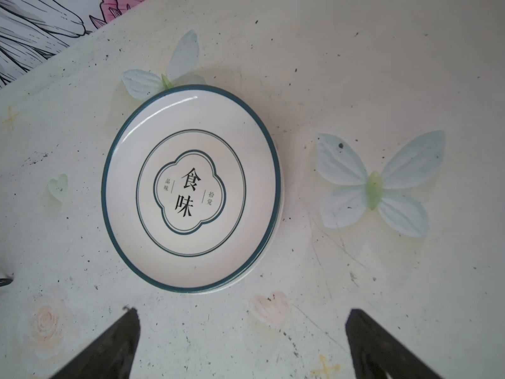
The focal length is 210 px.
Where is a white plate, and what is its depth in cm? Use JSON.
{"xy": [191, 177], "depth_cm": 21.0}
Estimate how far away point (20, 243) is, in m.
0.28
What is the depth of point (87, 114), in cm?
27.1
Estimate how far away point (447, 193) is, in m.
0.17
